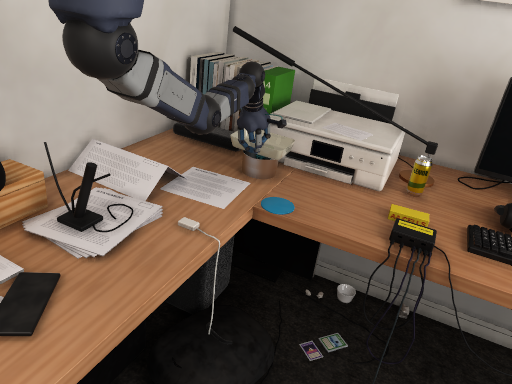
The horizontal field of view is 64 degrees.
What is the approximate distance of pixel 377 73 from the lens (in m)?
1.657

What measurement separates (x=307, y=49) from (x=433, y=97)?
21.50 inches

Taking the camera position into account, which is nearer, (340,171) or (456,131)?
(340,171)

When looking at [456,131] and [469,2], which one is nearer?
[469,2]

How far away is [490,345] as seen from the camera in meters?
1.826

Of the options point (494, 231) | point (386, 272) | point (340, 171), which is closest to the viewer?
point (494, 231)

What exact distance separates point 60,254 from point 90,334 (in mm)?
253

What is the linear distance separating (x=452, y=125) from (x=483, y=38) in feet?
1.059

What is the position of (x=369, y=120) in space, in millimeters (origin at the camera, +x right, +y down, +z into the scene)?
(431, -272, 1566)

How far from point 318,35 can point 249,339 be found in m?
1.240

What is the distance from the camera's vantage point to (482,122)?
155.9cm

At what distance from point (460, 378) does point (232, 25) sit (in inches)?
69.43

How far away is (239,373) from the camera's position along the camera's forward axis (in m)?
1.419

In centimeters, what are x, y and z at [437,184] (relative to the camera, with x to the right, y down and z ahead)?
(65.9, -2.7, 149.6)

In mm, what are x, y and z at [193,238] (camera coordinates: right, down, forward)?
(-152, 113, 1005)

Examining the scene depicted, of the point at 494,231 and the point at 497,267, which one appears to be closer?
the point at 497,267

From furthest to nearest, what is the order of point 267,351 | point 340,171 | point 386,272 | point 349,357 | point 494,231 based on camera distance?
1. point 386,272
2. point 349,357
3. point 267,351
4. point 340,171
5. point 494,231

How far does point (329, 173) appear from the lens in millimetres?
1413

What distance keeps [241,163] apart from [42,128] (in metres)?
0.629

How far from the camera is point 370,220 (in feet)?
3.915

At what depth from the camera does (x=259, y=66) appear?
1.119m

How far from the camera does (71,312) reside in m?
0.749

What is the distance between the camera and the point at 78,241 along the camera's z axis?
0.920 m
